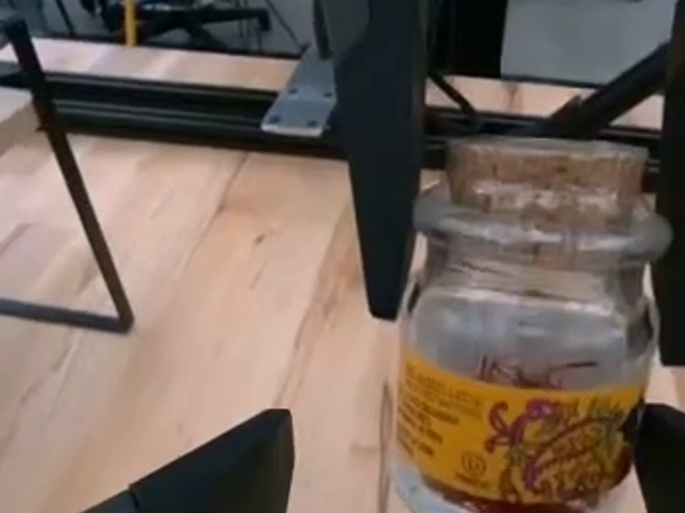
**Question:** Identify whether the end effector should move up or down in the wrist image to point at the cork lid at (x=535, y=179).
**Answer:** Up.

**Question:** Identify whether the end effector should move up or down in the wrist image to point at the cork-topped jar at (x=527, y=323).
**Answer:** Up.

